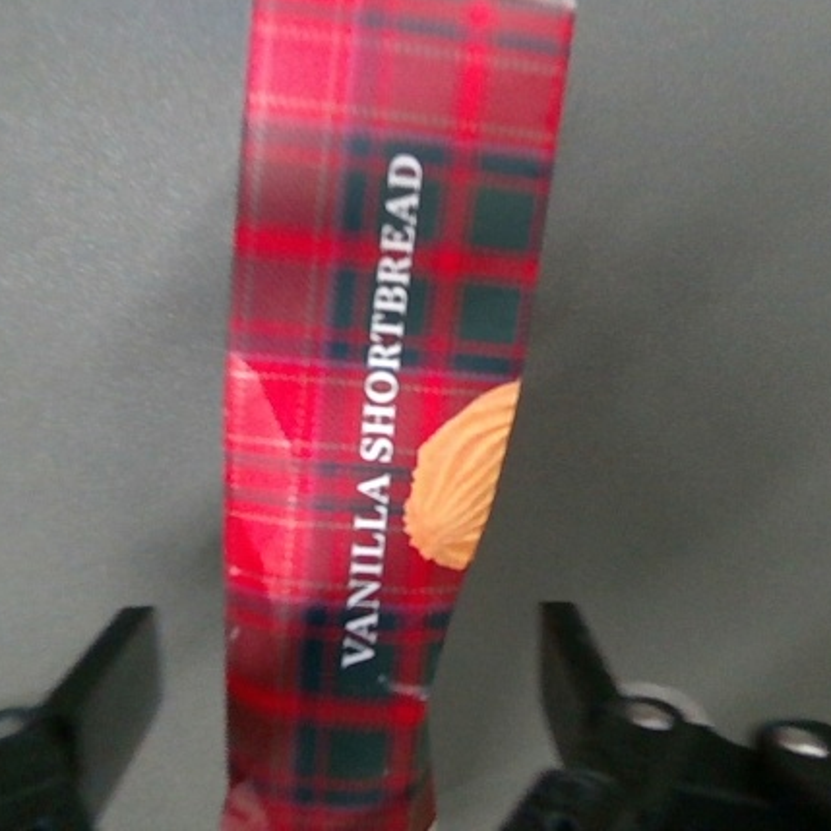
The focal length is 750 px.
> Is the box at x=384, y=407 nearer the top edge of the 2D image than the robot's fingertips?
yes
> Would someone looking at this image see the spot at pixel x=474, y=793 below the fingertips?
yes
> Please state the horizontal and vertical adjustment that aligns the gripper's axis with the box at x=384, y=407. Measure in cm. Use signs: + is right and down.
+1.0, -5.7
